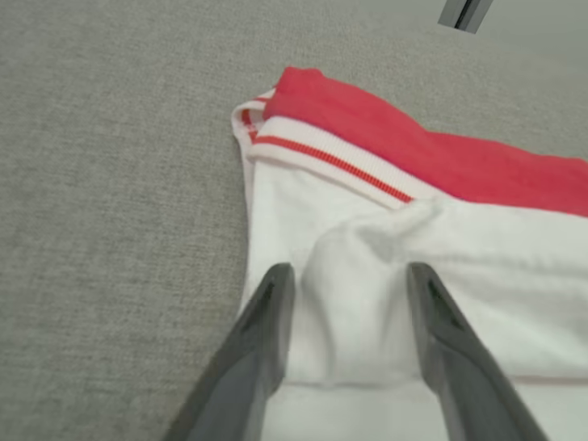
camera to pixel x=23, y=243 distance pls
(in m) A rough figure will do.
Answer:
0.12 m
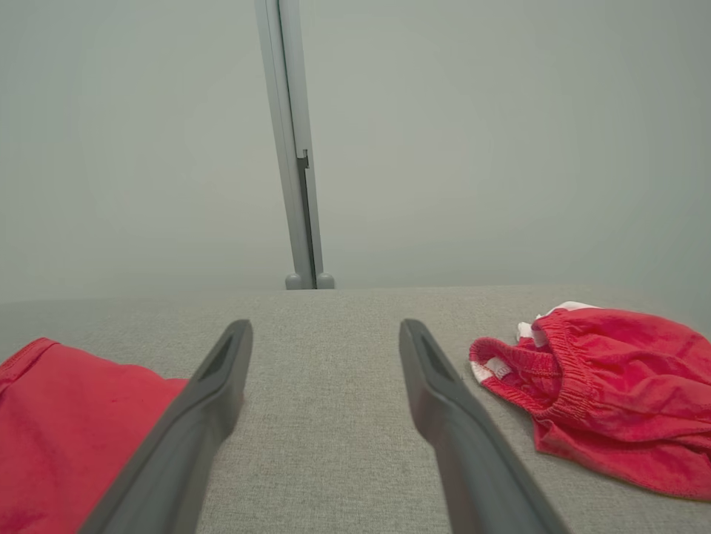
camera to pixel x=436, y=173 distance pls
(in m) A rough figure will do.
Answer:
0.74 m
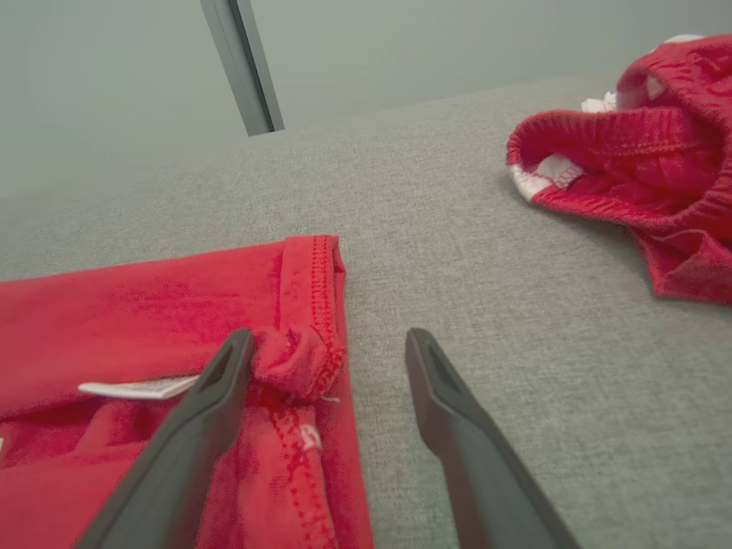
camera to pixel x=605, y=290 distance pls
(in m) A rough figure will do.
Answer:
0.15 m
